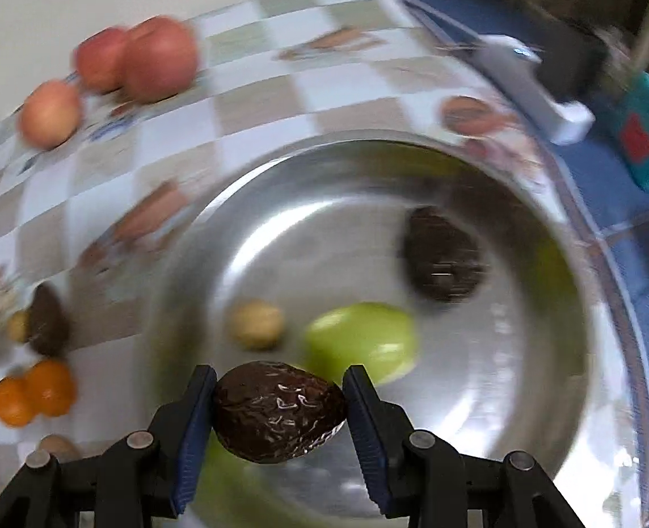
**Question:** Camera-to-small tan fruit near 257,325 range, in centimetres? Use a full sentence.
**Answer:** Seen from the camera, the small tan fruit near 257,325 lies at a depth of 16.2 cm.

**Question:** Is the dark avocado near 278,418 set back farther from the camera than the steel bowl near 562,406? Reply YES or NO.
**Answer:** NO

**Question:** closer one? the green fruit near 363,344 / the small yellow-green fruit near 19,327
Use a full sentence.
**Answer:** In the depth comparison of the green fruit near 363,344 and the small yellow-green fruit near 19,327, the closer one is the green fruit.

**Question:** What's the distance between the green fruit near 363,344 and the small tan fruit near 257,325, in centimetres? Use a full sentence.
**Answer:** The green fruit near 363,344 and the small tan fruit near 257,325 sit about 5.3 cm from each other.

**Question:** in the picture how much farther away the surface at 340,107 is than the surface at 196,332
In centimetres, please. Use a full sentence.
**Answer:** Subtracting the depth of the surface at 196,332 from that of the surface at 340,107 gives 5.8 cm.

